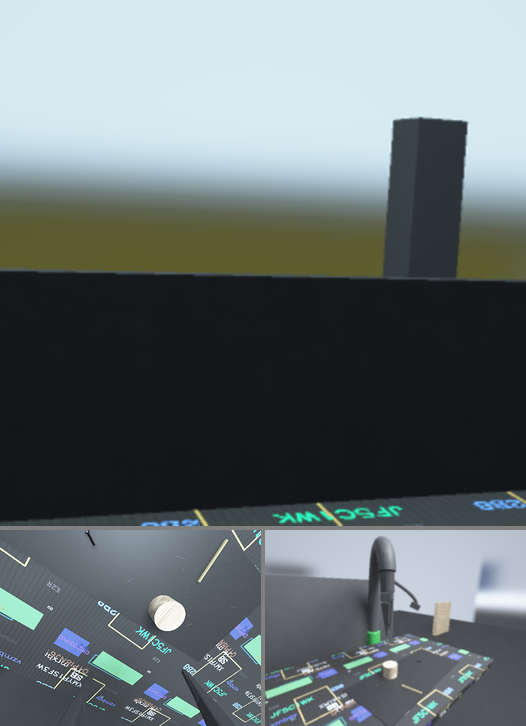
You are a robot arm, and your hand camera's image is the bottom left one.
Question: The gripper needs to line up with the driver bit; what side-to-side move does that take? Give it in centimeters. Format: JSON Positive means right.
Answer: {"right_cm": 14.0}

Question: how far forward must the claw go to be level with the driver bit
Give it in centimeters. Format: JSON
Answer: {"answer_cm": 15.5}

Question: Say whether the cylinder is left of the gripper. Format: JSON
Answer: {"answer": false}

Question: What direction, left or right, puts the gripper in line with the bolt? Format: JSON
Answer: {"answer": "left"}

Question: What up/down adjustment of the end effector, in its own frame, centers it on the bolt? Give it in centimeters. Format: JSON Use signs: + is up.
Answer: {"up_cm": 12.9}

